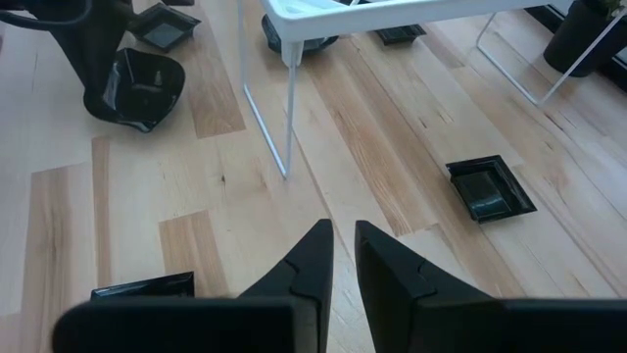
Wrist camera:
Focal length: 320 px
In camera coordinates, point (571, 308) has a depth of 1.4in.
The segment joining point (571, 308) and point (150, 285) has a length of 9.4in.
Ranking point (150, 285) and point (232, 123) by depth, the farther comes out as point (232, 123).
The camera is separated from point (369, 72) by 14.9in.
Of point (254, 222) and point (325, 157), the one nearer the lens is point (254, 222).
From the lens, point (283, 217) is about 10.6in away.
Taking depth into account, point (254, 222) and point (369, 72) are 9.0in apart.
